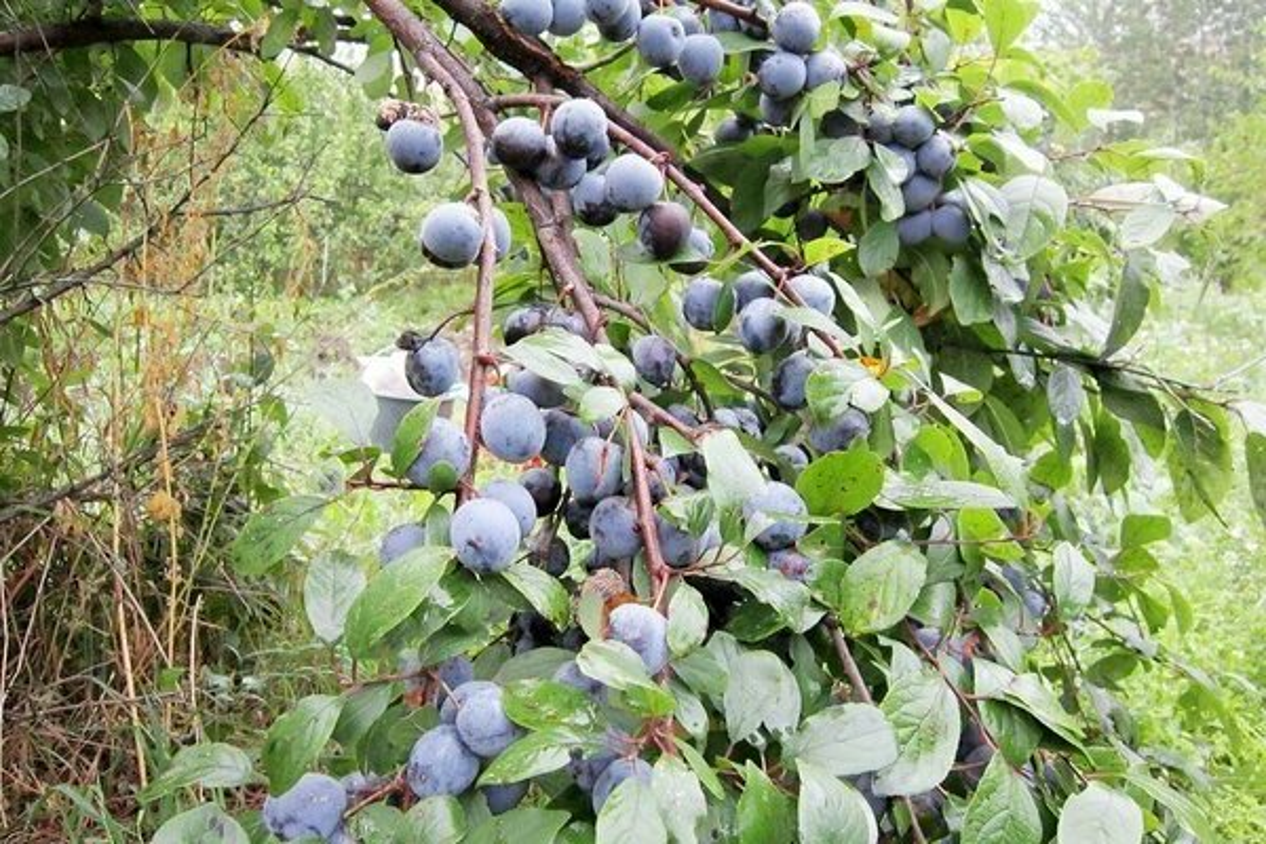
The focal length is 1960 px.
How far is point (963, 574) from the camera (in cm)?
82.9
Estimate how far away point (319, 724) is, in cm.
69.8
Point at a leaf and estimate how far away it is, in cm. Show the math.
Position in the image: (918, 731)
Opposite edges: (912, 794), (916, 659)
Size in the image = √((916 - 912)² + (794 - 659)²) = 135 px
True size ≈ 5.2 cm
Distance from the camera = focal length · true size / size in the image = 1960 · 5.2 / 135 = 75.5 cm
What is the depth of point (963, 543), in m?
0.806
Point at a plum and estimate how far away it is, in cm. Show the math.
Position in the image: (484, 534)
Opposite edges: (475, 499), (494, 572)
Size in the image = √((494 - 475)² + (572 - 499)²) = 75 px
True size ≈ 2.7 cm
Distance from the camera = focal length · true size / size in the image = 1960 · 2.7 / 75 = 70.6 cm
